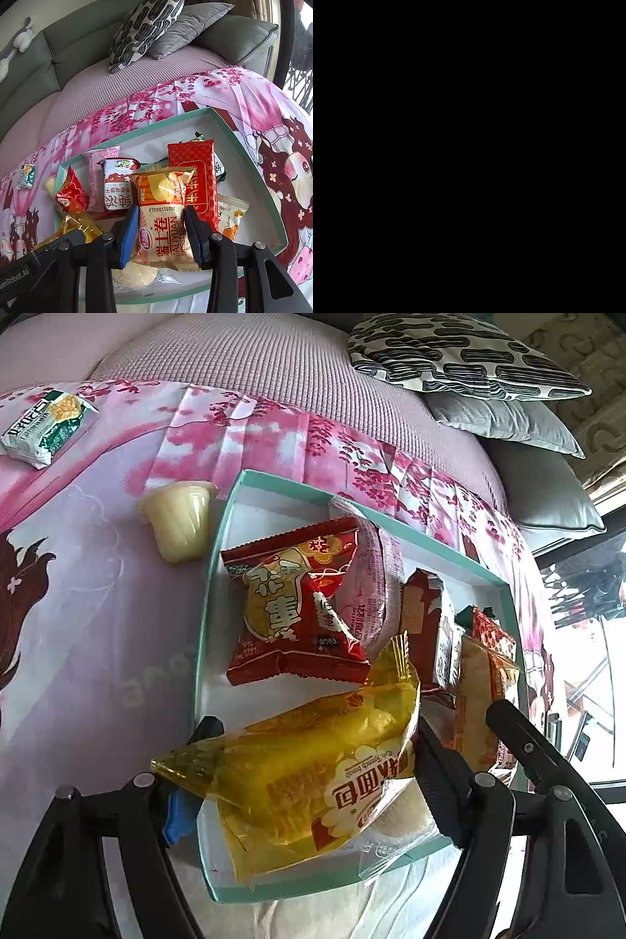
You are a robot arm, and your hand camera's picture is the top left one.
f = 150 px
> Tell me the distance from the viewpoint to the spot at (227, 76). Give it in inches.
12.4
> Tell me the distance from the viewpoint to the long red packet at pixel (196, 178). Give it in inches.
6.1
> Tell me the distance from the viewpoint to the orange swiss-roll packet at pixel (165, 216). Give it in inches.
4.0
